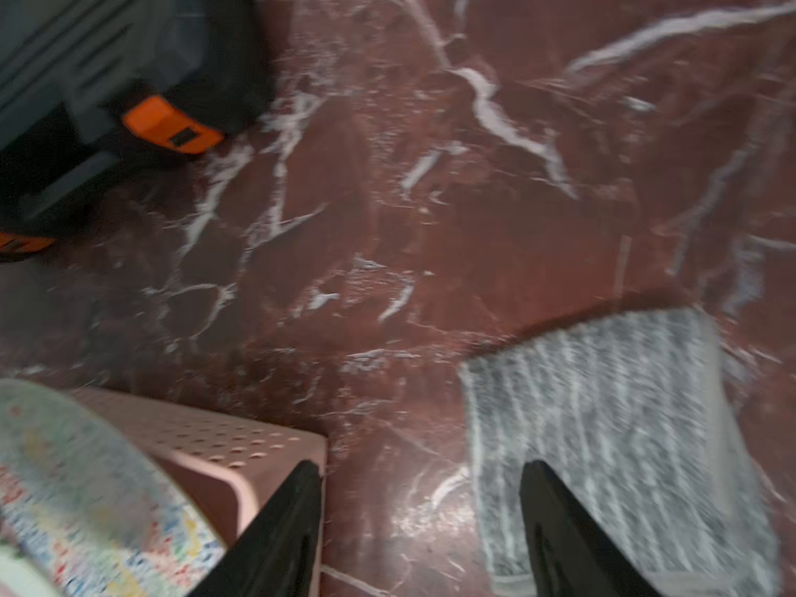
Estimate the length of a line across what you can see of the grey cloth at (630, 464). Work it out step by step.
Actual size: about 13.9 cm
Endpoints: (474, 486), (745, 448)
Size in pixels = sqrt((745 - 474)^2 + (486 - 448)^2) = 274 px
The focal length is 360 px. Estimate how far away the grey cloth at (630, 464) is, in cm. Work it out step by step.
Depth = focal length * actual size / size in pixels = 360 * 13.9 / 274 = 18.3 cm
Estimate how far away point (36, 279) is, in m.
0.383
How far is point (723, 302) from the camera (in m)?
0.187
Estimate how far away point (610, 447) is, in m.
0.188
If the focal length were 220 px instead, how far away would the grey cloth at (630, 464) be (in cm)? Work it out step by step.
Depth = focal length * actual size / size in pixels = 220 * 13.9 / 274 = 11.2 cm
